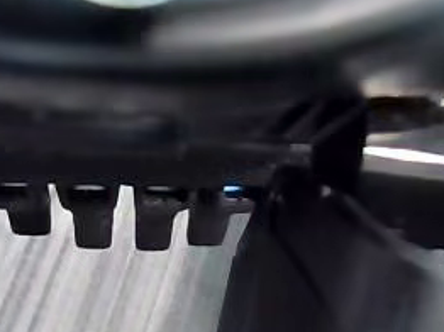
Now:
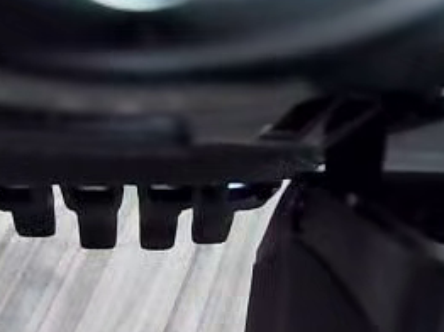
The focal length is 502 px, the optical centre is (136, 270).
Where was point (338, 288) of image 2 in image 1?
on the gripper
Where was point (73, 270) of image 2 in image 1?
out of view
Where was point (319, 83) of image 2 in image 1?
on the gripper
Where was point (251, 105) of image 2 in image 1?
on the gripper
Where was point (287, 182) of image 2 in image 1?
on the gripper
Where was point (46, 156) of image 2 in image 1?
on the gripper
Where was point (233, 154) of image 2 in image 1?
on the gripper
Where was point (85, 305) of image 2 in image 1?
out of view
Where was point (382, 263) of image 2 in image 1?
on the gripper
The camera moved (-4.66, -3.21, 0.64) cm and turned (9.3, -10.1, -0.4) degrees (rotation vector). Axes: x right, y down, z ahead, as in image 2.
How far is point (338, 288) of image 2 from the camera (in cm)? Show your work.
Match in image 1: it moves with the camera, so can't triangulate
Estimated depth: about 5.3 cm
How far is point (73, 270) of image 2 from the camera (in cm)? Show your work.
Match in image 1: out of view, so can't triangulate
Estimated depth: about 59.9 cm
